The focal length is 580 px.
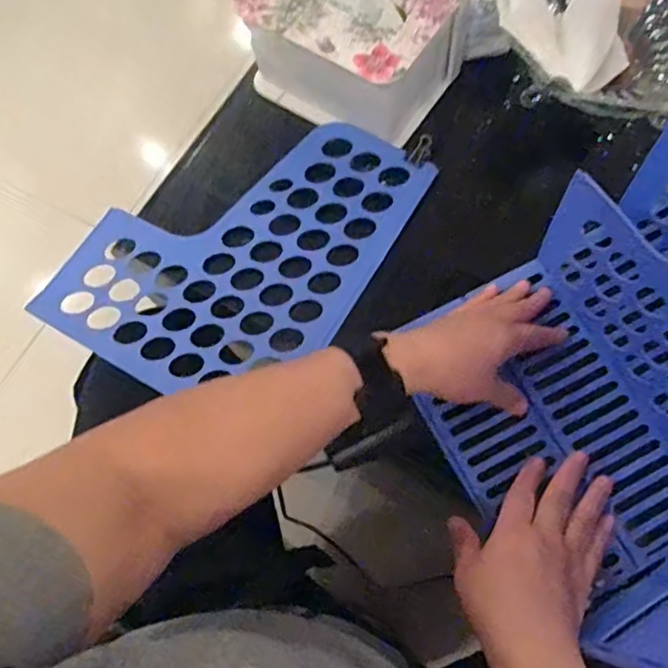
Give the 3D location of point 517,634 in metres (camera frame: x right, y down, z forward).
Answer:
(0.112, 0.182, 0.334)

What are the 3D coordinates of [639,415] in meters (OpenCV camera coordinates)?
(0.243, 0.065, 0.444)

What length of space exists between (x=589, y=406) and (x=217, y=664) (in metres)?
0.346

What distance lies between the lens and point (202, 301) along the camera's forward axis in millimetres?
522

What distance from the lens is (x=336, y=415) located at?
36.6 centimetres

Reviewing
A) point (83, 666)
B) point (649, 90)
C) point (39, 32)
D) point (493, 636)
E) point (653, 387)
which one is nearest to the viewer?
point (83, 666)

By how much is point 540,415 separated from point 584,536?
0.099m

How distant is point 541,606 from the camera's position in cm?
34.4

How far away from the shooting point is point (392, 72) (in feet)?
1.592

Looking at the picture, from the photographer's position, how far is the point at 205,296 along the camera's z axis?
1.717ft

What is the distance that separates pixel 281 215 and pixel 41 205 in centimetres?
173.2

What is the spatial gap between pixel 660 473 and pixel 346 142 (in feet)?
1.284

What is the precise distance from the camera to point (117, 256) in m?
0.557

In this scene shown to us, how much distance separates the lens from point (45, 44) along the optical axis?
1.824m

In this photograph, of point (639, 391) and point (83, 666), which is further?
point (639, 391)

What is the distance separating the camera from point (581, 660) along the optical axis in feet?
1.071

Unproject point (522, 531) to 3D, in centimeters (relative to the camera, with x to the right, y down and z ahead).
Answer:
(12.9, 13.5, 38.1)

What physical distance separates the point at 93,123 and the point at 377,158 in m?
1.749

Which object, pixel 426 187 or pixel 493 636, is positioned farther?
pixel 426 187

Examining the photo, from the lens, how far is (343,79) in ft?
1.864

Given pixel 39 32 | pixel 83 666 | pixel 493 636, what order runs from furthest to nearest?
pixel 39 32, pixel 493 636, pixel 83 666

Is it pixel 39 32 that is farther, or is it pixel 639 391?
pixel 39 32

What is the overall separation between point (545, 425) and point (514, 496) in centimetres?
7.1
